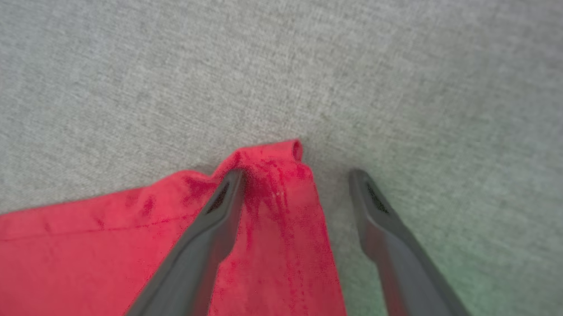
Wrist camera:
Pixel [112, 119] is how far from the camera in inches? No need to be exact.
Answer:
5
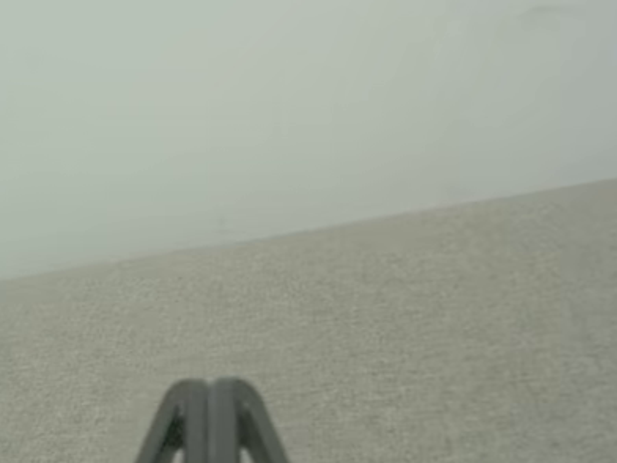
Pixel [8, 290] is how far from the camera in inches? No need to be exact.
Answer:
20
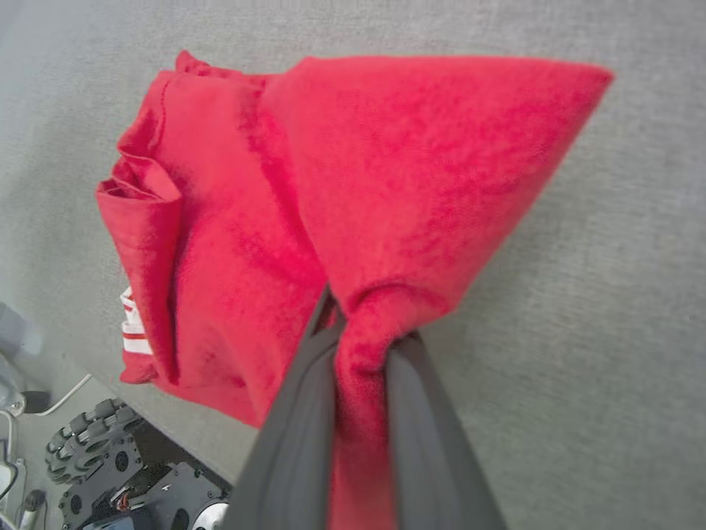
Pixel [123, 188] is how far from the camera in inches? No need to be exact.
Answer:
6
